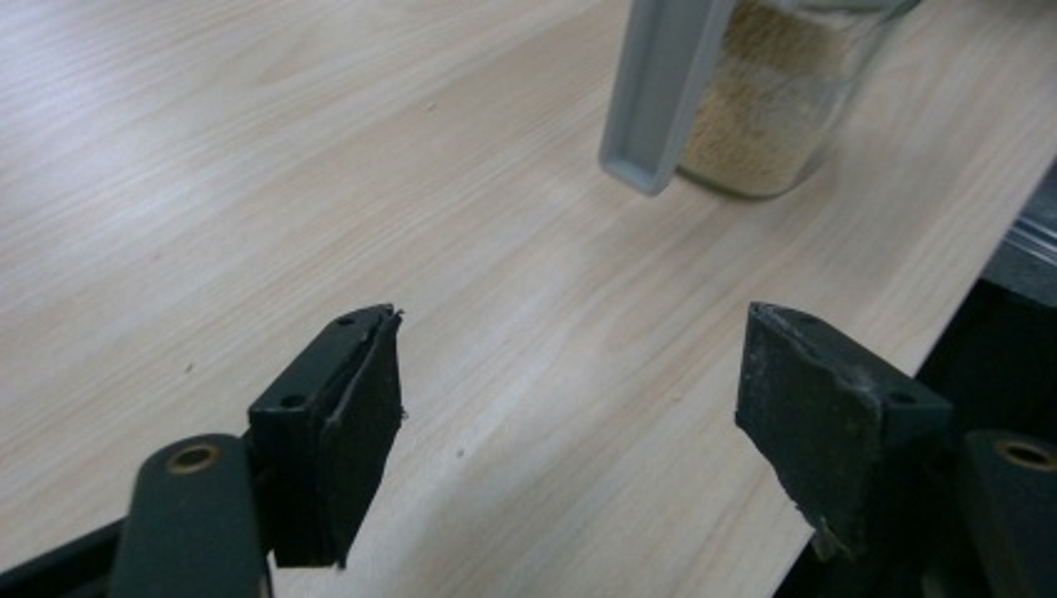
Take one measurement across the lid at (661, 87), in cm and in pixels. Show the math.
Real size ≈ 2.2 cm
Edges: (617, 74), (698, 99)
Size in the image = √((698 - 617)² + (99 - 74)²) = 85 px
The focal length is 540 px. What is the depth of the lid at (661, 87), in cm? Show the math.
Distance from the camera = focal length × real size / size in the image = 540 × 2.2 / 85 = 14.0 cm
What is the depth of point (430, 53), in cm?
23.0
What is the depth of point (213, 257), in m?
0.167
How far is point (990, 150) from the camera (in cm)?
20.6
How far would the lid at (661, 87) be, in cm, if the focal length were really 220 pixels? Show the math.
Distance from the camera = focal length × real size / size in the image = 220 × 2.2 / 85 = 5.7 cm
